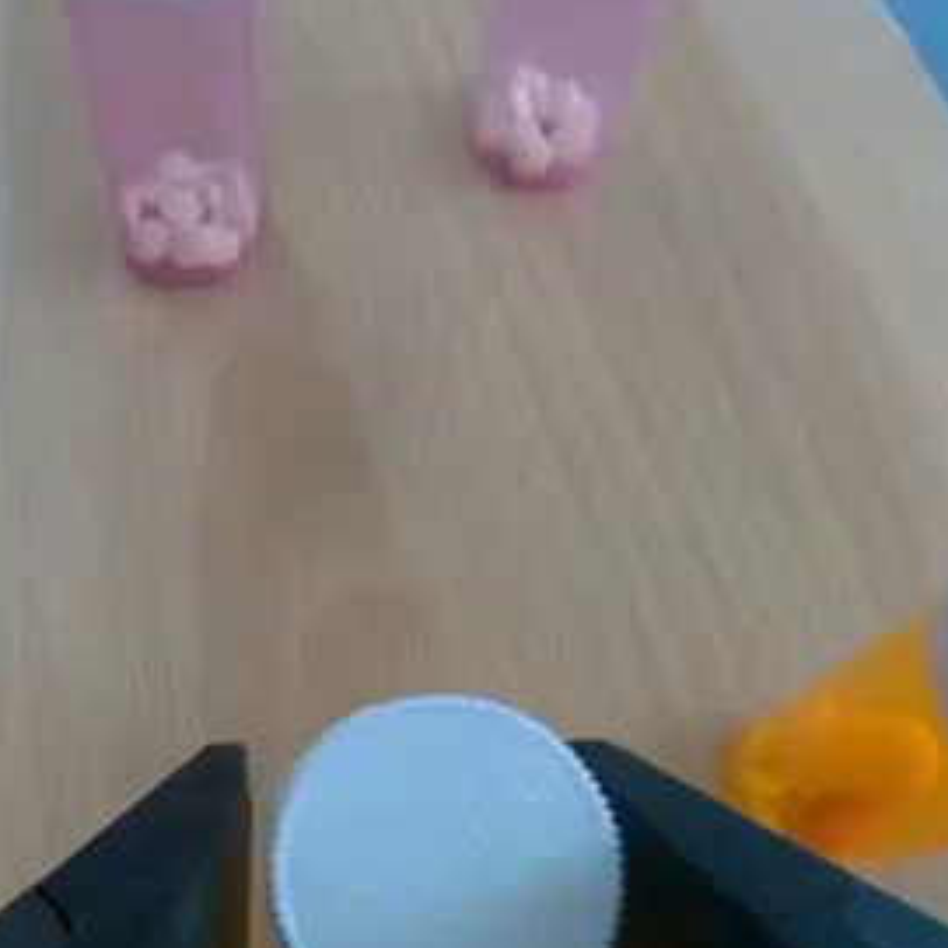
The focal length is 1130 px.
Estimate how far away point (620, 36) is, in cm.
15.9
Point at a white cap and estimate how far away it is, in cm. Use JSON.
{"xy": [449, 876], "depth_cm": 8.3}
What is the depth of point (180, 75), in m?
0.137
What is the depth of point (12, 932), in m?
0.068
